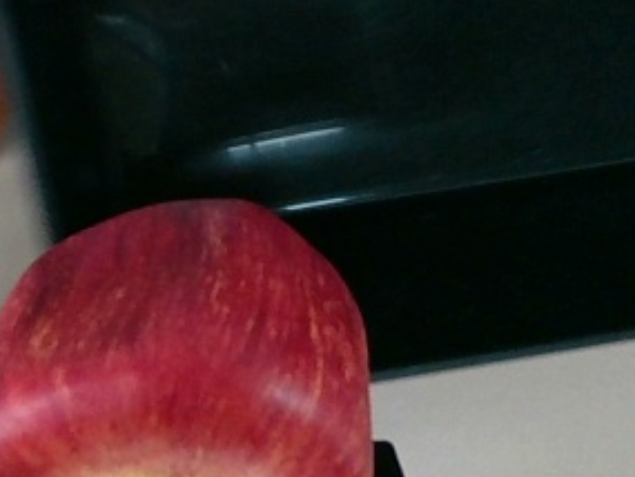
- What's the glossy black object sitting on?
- It's resting on a pale, light-coloured surface.
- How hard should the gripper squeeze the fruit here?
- Use a gentle, even grip so the skin doesn't bruise.
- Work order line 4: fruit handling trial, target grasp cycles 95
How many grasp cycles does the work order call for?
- It calls for 95 grasp cycles.
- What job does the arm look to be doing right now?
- It looks like a pick-and-place job with an apple near a shiny black object, though one frame can't confirm it.
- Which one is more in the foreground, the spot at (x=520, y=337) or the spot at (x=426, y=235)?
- the spot at (x=520, y=337)
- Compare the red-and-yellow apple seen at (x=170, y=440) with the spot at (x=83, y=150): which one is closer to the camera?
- the red-and-yellow apple seen at (x=170, y=440)
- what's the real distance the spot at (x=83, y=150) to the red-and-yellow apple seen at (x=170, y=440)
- 7.6 in
